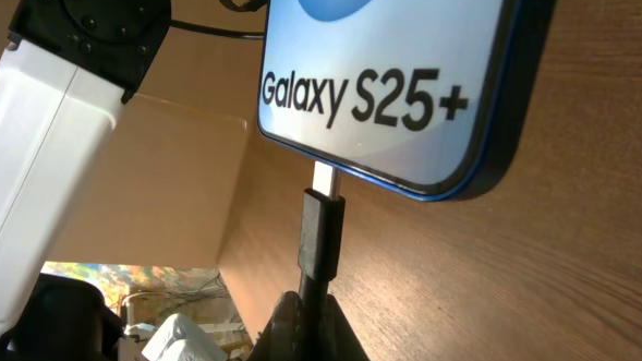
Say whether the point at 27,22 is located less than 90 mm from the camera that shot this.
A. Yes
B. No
B
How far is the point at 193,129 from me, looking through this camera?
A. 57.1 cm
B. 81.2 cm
B
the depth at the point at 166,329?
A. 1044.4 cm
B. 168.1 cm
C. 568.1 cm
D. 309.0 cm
B
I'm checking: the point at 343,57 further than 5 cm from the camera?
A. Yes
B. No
A
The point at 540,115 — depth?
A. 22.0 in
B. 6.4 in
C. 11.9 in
C
